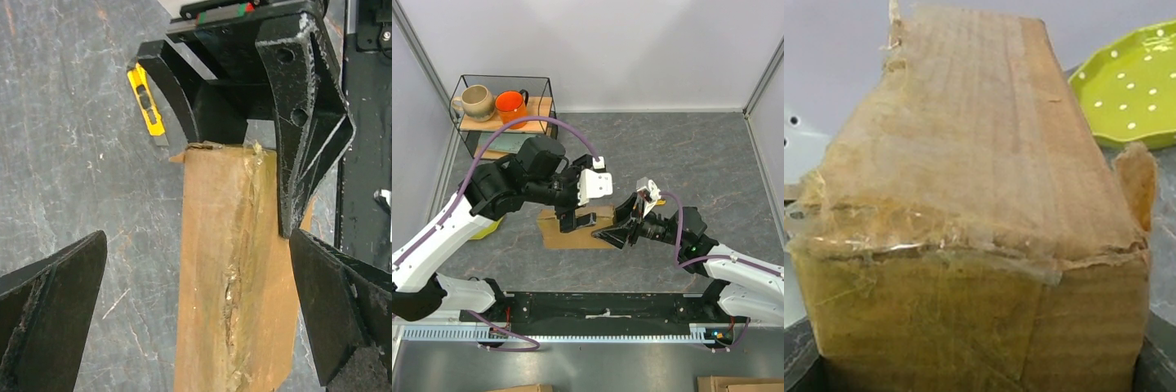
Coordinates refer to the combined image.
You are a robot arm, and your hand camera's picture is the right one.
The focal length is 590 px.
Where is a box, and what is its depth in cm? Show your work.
Pixel: (972, 292)
Edges: (797, 280), (1148, 280)
Apparent size = 1148 - 797 = 351 px
Actual size: about 5.1 cm
Depth = focal length * actual size / apparent size = 590 * 5.1 / 351 = 8.6 cm
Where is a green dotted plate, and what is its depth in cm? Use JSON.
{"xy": [1174, 79], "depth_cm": 57.5}
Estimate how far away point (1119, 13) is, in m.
0.738
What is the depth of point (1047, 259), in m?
0.084
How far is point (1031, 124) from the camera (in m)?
0.121
